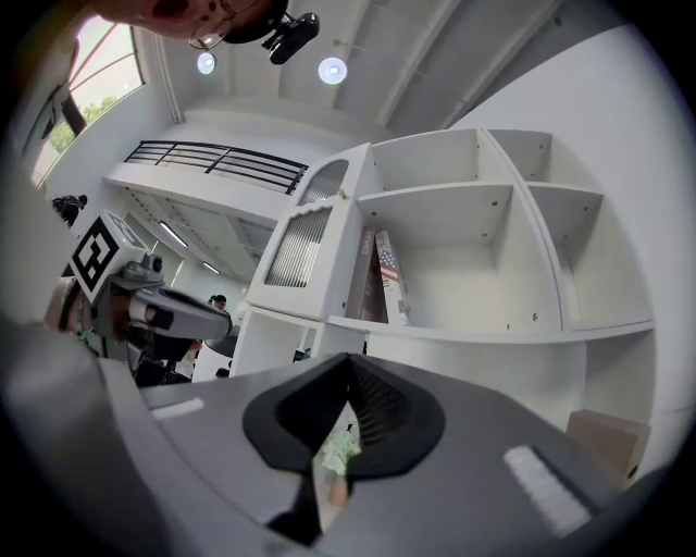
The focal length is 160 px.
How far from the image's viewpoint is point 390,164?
579 millimetres

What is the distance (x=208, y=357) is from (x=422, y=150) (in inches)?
57.66

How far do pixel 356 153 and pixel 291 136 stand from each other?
3322 mm

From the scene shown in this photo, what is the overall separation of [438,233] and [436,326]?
27.9cm

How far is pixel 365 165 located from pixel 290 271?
422 millimetres

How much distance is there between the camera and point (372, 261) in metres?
0.420

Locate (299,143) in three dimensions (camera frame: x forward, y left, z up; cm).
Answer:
(263.4, 98.3, 260.8)

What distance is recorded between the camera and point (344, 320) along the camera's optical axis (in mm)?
299

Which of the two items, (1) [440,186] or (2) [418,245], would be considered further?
(2) [418,245]

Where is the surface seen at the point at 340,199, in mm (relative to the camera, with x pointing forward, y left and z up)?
(430, 24, 211)

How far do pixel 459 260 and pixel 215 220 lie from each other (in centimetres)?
341.9

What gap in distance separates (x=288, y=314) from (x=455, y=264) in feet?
1.648

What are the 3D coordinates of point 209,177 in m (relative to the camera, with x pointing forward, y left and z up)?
(1.778, 2.086, 1.458)

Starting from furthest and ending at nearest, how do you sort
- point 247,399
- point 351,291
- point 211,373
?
point 211,373
point 351,291
point 247,399

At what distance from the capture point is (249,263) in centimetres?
391.1

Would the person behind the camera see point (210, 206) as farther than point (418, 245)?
Yes

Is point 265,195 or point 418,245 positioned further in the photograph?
point 265,195

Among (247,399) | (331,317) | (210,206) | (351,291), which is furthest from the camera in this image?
(210,206)

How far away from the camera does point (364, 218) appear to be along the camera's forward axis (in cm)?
47.0

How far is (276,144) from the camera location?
8.184 ft

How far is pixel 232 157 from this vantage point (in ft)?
7.090

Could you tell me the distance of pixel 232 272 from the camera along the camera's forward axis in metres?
5.120

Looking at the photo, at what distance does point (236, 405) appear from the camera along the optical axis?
0.039 meters
